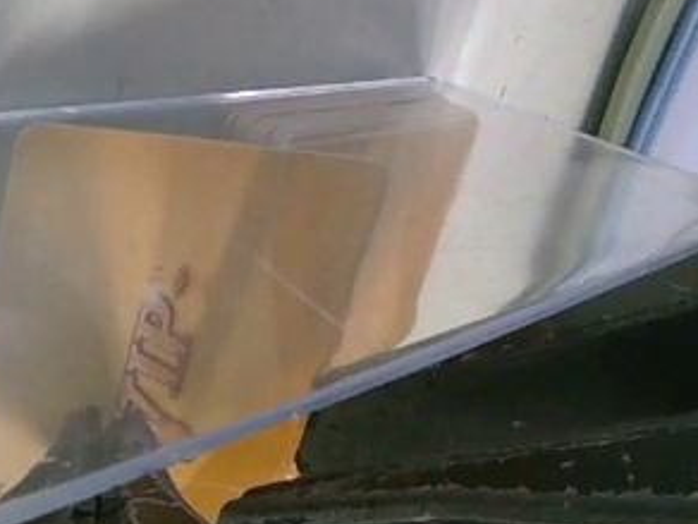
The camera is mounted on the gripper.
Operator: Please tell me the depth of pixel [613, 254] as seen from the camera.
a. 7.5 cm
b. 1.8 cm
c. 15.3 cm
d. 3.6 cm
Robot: c. 15.3 cm
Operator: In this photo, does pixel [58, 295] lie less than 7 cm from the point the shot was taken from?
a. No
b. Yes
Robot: a. No
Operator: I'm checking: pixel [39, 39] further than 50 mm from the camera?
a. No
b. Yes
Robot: b. Yes
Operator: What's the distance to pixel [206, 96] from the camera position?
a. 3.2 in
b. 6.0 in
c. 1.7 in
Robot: b. 6.0 in
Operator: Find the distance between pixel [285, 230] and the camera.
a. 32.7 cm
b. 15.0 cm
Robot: b. 15.0 cm
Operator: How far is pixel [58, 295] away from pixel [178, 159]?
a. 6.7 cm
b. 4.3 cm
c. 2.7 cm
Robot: c. 2.7 cm
